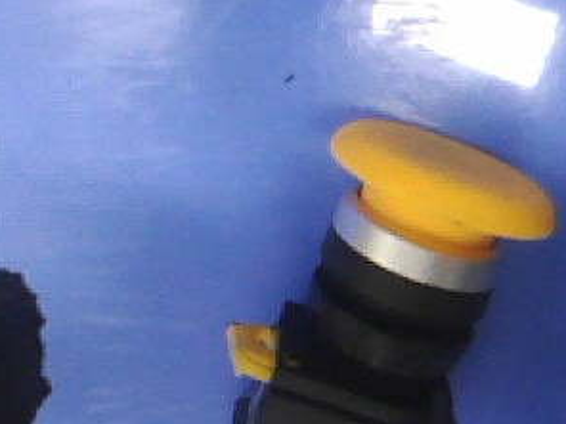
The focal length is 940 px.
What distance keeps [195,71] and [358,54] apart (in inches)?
1.21

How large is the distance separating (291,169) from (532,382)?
0.063 metres

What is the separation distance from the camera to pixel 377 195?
0.156m

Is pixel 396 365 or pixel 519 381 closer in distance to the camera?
pixel 396 365

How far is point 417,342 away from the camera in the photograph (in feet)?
0.509

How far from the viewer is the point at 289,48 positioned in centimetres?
17.4

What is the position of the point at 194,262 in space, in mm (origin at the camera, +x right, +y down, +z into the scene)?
(-17, 10, 184)

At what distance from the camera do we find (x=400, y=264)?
15.1 cm

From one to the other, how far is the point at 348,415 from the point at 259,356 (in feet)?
0.058

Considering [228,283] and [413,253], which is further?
[228,283]

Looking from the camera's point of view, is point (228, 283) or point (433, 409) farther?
point (228, 283)

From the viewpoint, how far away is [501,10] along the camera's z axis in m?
0.170

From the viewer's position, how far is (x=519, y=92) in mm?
174

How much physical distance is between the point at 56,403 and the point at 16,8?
7.7 cm

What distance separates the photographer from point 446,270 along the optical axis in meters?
0.151

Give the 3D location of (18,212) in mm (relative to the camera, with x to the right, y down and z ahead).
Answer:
(-50, 0, 183)

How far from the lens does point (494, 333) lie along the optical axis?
0.606 feet

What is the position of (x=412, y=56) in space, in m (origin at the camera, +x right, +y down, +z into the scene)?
(0.024, -0.029, 0.173)

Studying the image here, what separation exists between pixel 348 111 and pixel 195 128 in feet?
0.096

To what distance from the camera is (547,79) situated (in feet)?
0.567

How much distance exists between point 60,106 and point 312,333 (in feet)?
0.208
